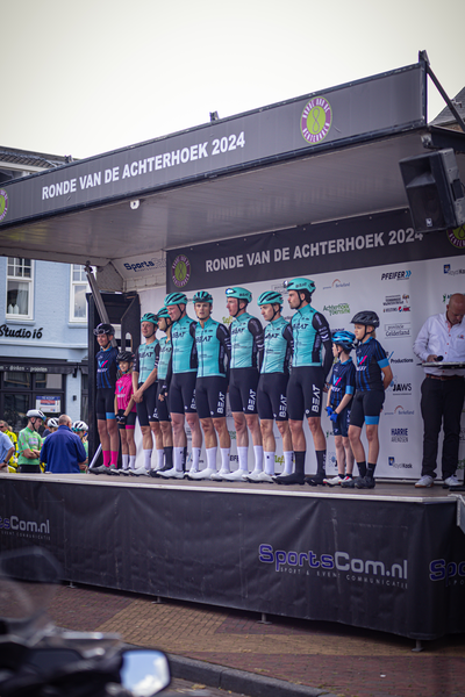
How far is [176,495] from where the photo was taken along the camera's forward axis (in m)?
8.55

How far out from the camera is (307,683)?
228 inches

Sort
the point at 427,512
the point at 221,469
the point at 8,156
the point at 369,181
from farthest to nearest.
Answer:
1. the point at 8,156
2. the point at 221,469
3. the point at 369,181
4. the point at 427,512

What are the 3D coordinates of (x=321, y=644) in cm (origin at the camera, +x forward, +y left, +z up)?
(698, -79, -264)

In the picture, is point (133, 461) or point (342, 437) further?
point (133, 461)

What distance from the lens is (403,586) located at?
6.69 metres

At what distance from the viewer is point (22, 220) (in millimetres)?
10133

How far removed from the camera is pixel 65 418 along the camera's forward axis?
13.2 metres

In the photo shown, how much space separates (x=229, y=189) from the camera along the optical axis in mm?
8844

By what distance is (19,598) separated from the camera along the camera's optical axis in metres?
2.92

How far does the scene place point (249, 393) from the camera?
1027cm

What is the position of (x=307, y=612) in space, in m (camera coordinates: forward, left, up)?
(7.32, -0.70, -2.48)

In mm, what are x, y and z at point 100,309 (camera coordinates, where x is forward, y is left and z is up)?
(12805, 2162, 638)

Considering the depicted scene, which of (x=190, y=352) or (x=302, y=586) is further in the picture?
(x=190, y=352)

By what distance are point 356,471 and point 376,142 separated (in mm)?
4542

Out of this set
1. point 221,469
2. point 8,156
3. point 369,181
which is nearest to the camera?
point 369,181

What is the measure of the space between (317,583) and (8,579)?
4806mm

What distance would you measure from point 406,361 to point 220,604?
3.63 meters

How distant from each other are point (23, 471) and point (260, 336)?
6018mm

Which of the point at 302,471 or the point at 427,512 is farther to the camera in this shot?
the point at 302,471

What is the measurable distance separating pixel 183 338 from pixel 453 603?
18.2ft

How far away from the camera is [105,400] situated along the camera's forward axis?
12.4m

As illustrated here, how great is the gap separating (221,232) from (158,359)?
208 cm
